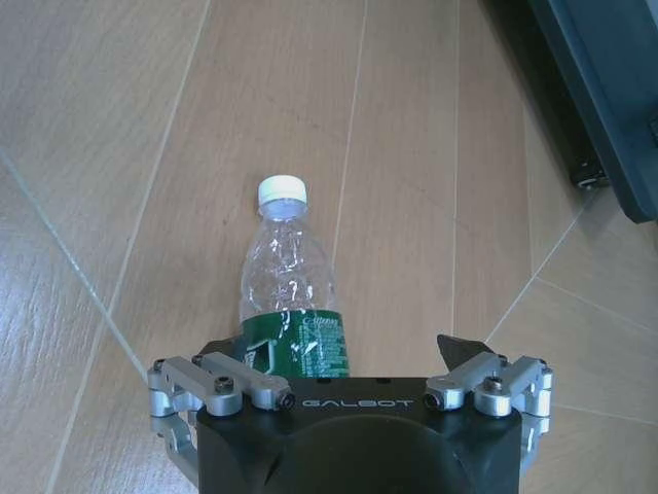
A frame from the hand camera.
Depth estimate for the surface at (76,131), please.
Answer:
Roughly 9.2 in.
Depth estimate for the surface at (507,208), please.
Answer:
Roughly 18.8 in.
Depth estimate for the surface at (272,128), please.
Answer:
Roughly 12.3 in.
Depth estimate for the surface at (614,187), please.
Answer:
Roughly 20.2 in.
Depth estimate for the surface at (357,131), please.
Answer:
Roughly 14.3 in.
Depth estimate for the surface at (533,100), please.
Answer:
Roughly 22.6 in.
